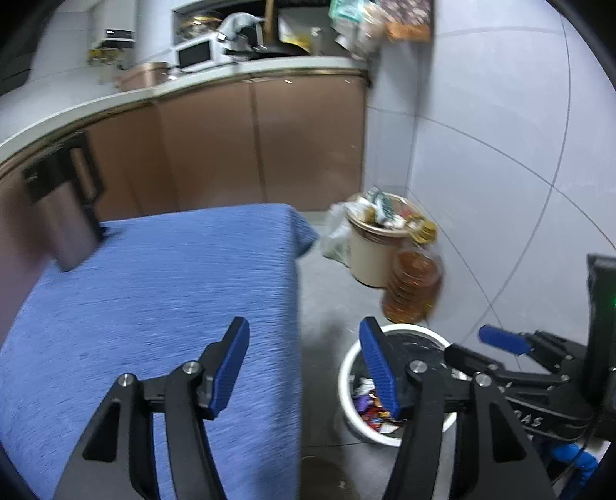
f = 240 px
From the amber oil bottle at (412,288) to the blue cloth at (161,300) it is 61.1 cm.
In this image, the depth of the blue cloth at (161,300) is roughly 24.8 cm.
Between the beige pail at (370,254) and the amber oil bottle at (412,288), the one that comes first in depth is the amber oil bottle.
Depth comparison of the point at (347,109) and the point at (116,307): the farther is the point at (347,109).
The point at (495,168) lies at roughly 35.5 cm from the camera.
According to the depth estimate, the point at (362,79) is 72.0 cm from the camera.
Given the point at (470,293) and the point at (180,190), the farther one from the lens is the point at (180,190).
